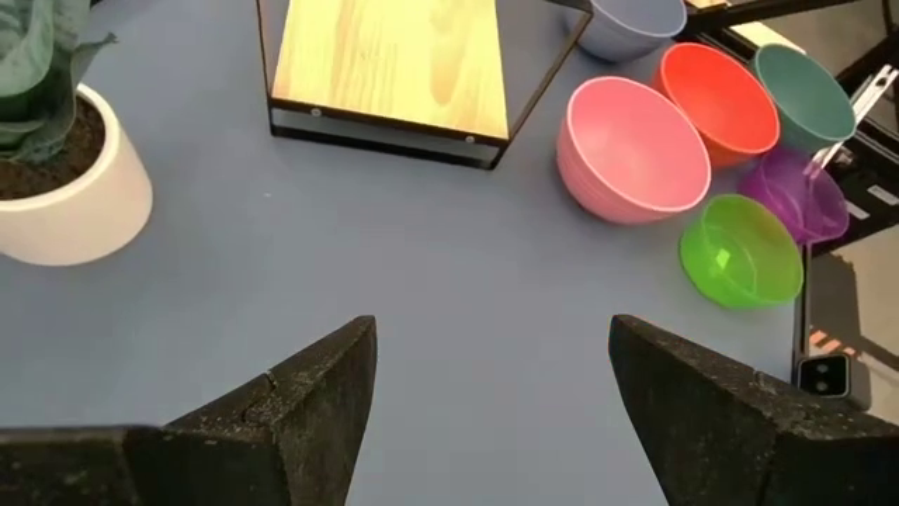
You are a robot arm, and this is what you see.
jaw tips to the potted plant at x=76, y=191 forward along the tool axis: 14 cm
left/right shift for the potted plant at x=76, y=191: 22 cm to the left
